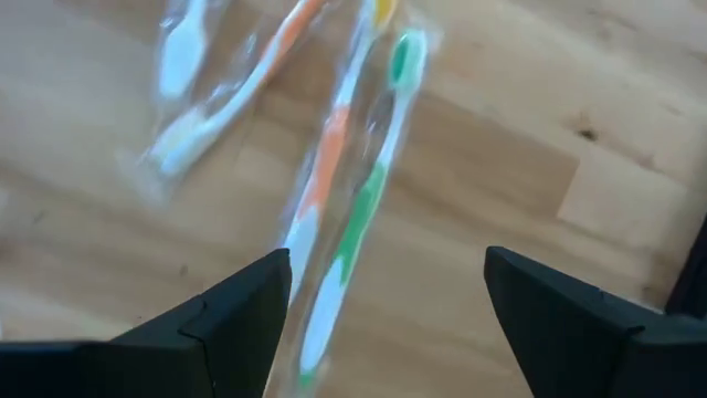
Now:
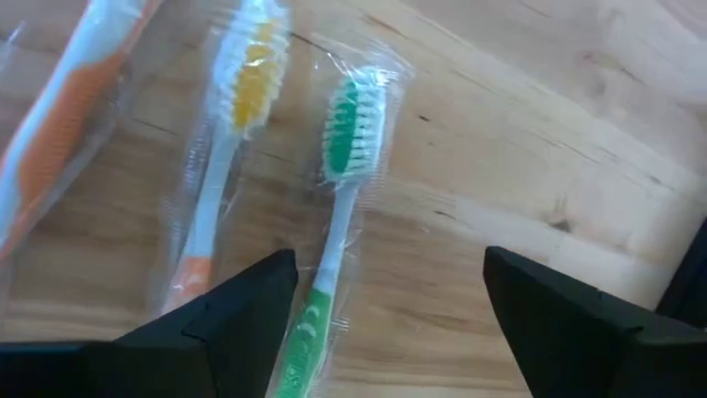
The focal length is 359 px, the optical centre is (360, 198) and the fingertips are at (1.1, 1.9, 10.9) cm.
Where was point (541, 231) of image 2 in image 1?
[570, 137]
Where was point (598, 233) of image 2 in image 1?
[623, 148]
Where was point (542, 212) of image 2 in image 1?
[570, 122]
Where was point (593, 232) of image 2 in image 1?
[619, 145]
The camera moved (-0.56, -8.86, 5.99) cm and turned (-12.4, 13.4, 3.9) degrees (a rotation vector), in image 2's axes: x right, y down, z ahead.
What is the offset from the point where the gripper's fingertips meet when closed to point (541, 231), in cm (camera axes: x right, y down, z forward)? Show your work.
In image 1: (570, 137)
Lens distortion: small
Without the rotation = (570, 137) rotated by (12.4, -13.4, -3.9) degrees = (471, 52)
Disparity in y = 52 − 231 = -179 px
Pixels from centre = 52 − 198 = -146 px
Depth = (focal length × move down − pixels from centre × move ahead) / disparity = (359 × (-8.86) − (-146) × 5.99) / (-179) = (-3180.74 − (-874.54)) / (-179) = -2306.2 / (-179) = 12.9 cm
Right of the camera = (x − centre x) × depth / focal length = (541 − 360) × 12.9 / 359 = 6.5 cm
Down from the camera = (y − centre y) × depth / focal length = (231 − 198) × 12.9 / 359 = 1.2 cm
From the fingertips = (right, down, depth) − fingertips = (6.5, 1.2, 12.9) − (1.1, 1.9, 10.9) = (5.4, -0.7, 2.0) cm
Is that point where the fingertips would close? no
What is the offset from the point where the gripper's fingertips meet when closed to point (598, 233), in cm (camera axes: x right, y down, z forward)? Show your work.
In image 1: (623, 148)
Lens distortion: small
Without the rotation = (623, 148) rotated by (12.4, -13.4, -3.9) degrees = (515, 63)
Disparity in y = 63 − 233 = -170 px
Pixels from centre = 63 − 198 = -135 px
Depth = (focal length × move down − pixels from centre × move ahead) / disparity = (359 × (-8.86) − (-135) × 5.99) / (-170) = (-3180.74 − (-808.65)) / (-170) = -2372.09 / (-170) = 14.0 cm
Right of the camera = (x − centre x) × depth / focal length = (598 − 360) × 14.0 / 359 = 9.3 cm
Down from the camera = (y − centre y) × depth / focal length = (233 − 198) × 14.0 / 359 = 1.4 cm
From the fingertips = (right, down, depth) − fingertips = (9.3, 1.4, 14.0) − (1.1, 1.9, 10.9) = (8.2, -0.5, 3.1) cm
Is that point where the fingertips would close? no
